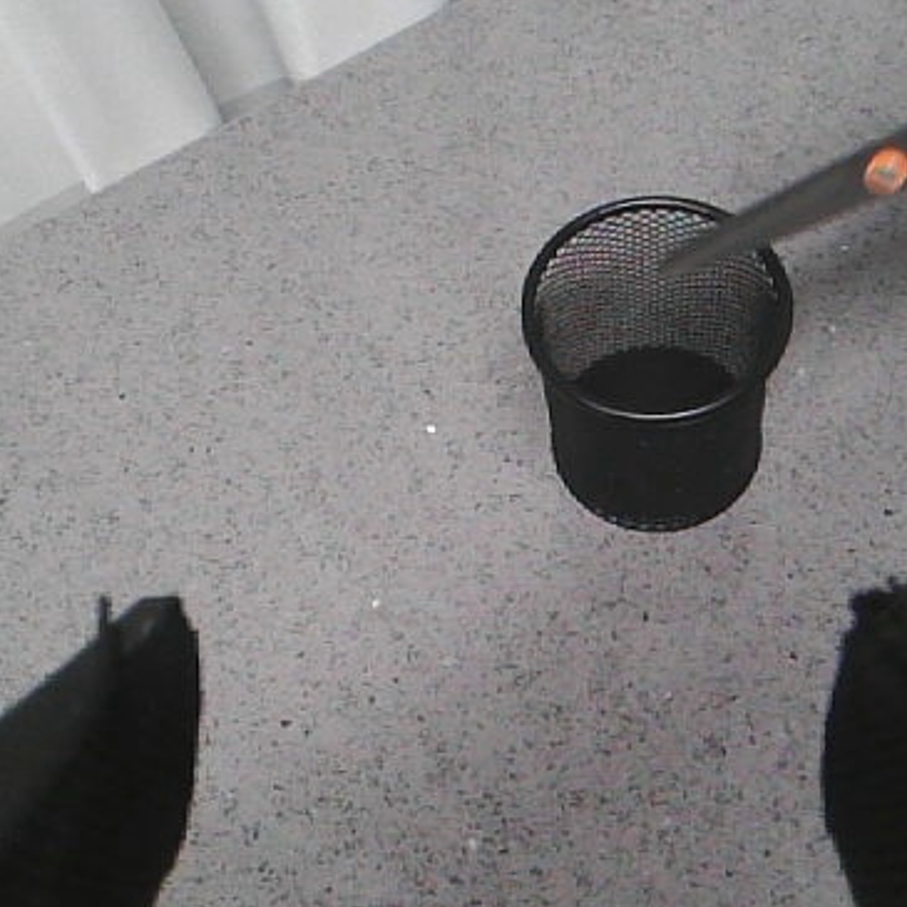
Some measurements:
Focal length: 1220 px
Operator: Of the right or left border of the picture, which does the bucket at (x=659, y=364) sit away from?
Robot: Left.
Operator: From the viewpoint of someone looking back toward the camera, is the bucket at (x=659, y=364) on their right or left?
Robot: Left.
